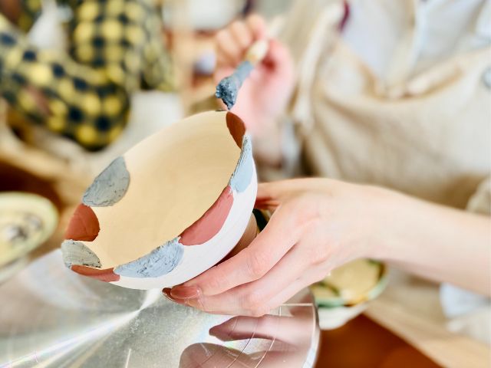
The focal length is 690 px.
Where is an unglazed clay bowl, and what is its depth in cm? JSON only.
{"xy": [166, 205], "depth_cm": 43.2}
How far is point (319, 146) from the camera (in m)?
0.684
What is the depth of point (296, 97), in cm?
68.1
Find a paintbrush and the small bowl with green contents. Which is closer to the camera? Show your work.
Paintbrush: pixel (241, 73), depth: about 44.9 cm
Small bowl with green contents: pixel (348, 291), depth: about 49.6 cm
Compare the depths: 44.9 < 49.6
Answer: paintbrush
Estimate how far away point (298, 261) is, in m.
0.407
